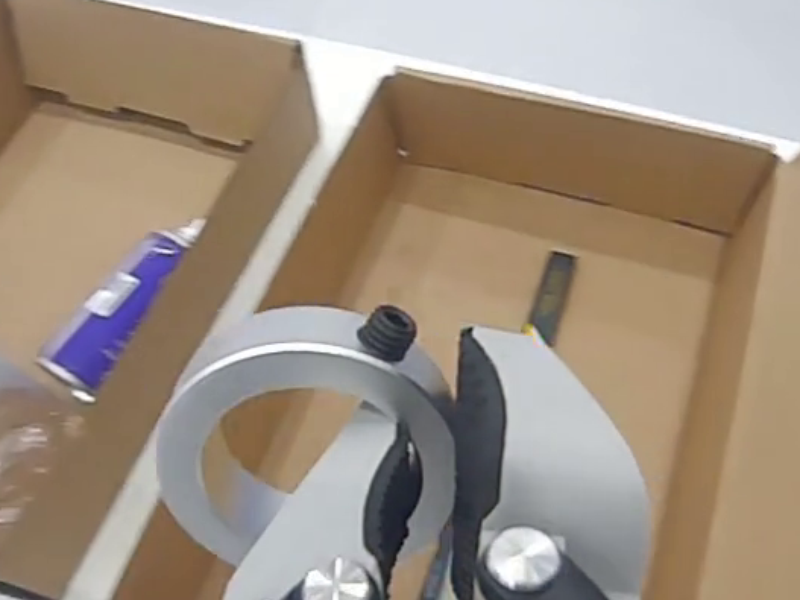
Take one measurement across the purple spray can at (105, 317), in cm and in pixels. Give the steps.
Actual size ≈ 9.0 cm
Endpoints: (65, 382), (158, 233)
Apparent size = √((158 - 65)² + (382 - 233)²) = 176 px
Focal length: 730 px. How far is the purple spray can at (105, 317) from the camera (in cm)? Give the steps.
Depth = focal length × actual size / apparent size = 730 × 9.0 / 176 = 37.3 cm
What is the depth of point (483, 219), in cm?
42.7
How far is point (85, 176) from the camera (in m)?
0.457
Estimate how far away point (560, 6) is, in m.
1.749
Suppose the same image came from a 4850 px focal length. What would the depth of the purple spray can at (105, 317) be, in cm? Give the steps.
Depth = focal length × actual size / apparent size = 4850 × 9.0 / 176 = 248.0 cm
